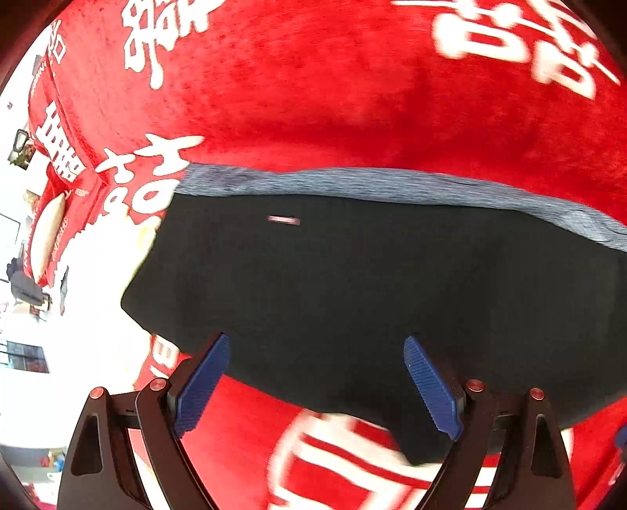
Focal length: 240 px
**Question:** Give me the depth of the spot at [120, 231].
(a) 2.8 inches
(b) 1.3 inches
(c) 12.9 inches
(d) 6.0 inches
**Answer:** (c) 12.9 inches

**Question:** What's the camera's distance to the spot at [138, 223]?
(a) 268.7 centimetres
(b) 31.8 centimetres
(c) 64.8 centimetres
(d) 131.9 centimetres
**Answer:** (b) 31.8 centimetres

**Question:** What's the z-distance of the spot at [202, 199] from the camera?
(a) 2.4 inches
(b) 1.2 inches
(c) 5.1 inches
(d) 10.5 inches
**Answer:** (d) 10.5 inches

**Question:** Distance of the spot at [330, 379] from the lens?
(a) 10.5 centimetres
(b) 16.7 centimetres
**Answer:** (b) 16.7 centimetres

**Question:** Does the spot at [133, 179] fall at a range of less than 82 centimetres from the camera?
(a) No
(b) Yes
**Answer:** (b) Yes

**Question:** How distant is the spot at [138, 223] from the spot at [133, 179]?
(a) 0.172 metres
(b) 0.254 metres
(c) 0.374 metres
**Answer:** (a) 0.172 metres

